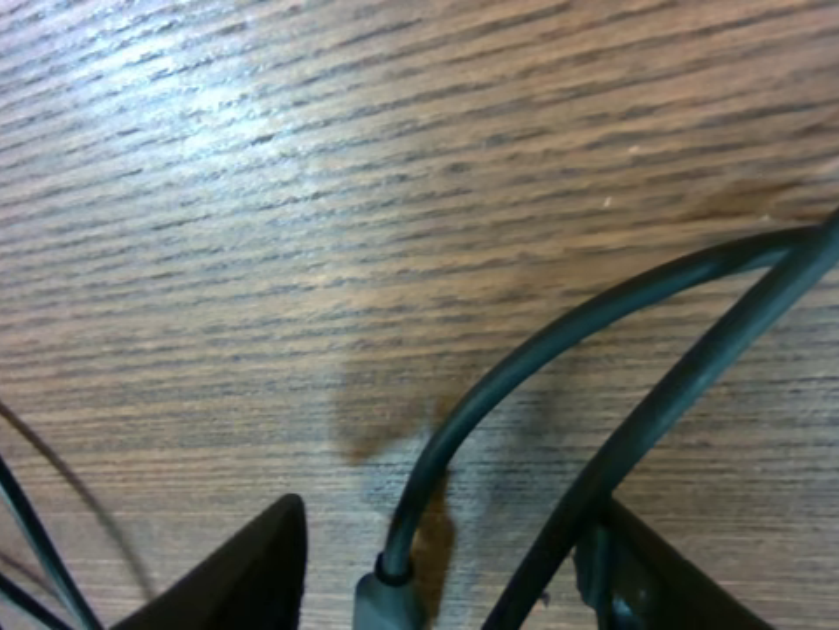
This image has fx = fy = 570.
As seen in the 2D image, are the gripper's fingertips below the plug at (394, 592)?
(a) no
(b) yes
a
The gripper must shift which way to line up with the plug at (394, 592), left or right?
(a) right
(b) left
b
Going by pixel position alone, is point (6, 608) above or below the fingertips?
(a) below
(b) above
a
